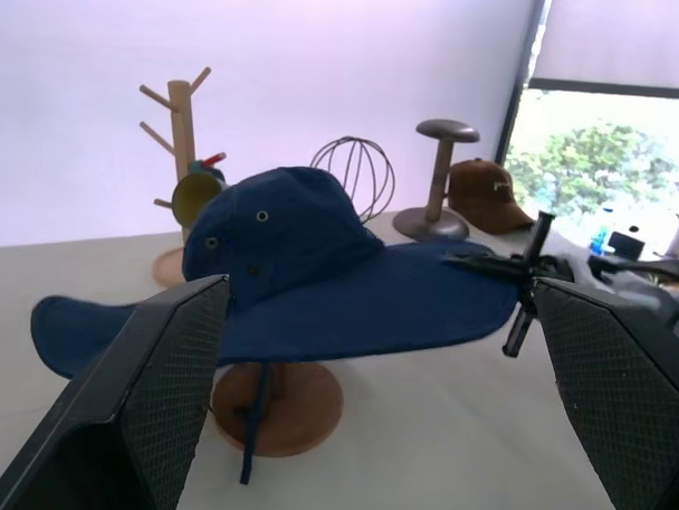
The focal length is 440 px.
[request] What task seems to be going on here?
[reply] The gripper seems to be handling a navy wide-brimmed hat on a stand, either picking it up or putting it down.
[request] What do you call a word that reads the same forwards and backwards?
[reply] It is called a palindrome.
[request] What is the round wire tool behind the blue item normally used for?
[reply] It looks like a whisk, which is normally used for beating or mixing food.
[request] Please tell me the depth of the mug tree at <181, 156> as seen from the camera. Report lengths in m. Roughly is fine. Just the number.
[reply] 0.59
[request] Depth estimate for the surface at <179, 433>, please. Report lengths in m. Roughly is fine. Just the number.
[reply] 0.07
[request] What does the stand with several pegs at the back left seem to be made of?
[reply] It seems to be made of light-coloured wood.
